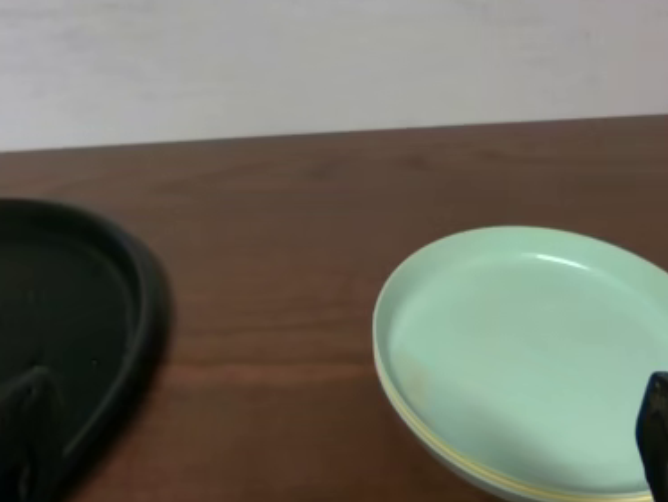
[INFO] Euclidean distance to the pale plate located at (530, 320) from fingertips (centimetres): 27.5
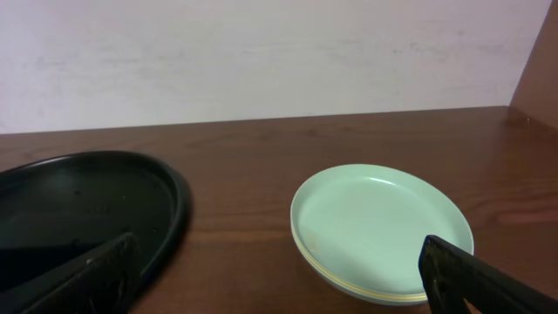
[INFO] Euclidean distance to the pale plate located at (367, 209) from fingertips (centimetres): 27.5
